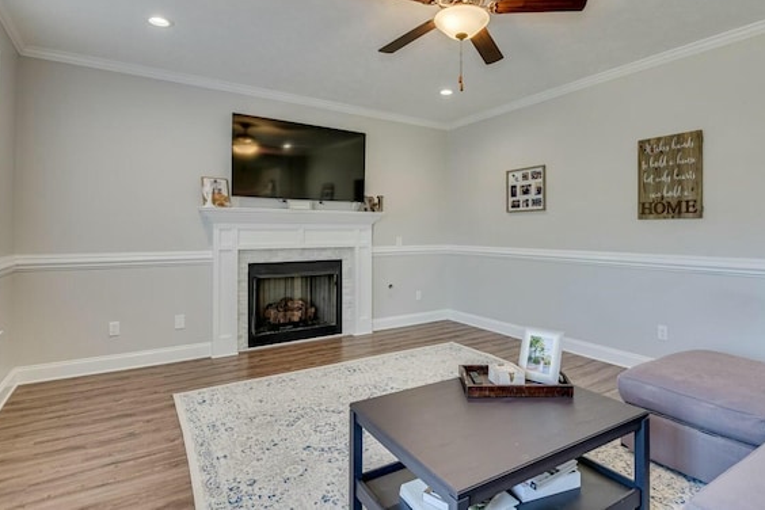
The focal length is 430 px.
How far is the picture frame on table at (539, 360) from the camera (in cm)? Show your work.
Edges: (540, 329), (541, 383)
True size ≈ 24.3 cm
Apparent size = √((541 − 540)² + (383 − 329)²) = 54 px
Depth = focal length × true size / apparent size = 430 × 24.3 / 54 = 193.5 cm
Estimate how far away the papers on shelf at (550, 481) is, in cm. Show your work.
Edges: (512, 494), (580, 472)
True size ≈ 26.4 cm
Apparent size = √((580 − 512)² + (494 − 472)²) = 71 px
Depth = focal length × true size / apparent size = 430 × 26.4 / 71 = 159.9 cm
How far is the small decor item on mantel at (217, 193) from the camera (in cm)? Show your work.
Edges: (216, 177), (216, 207)
True size ≈ 28.2 cm
Apparent size = 207 − 177 = 30 px
Depth = focal length × true size / apparent size = 430 × 28.2 / 30 = 404.2 cm
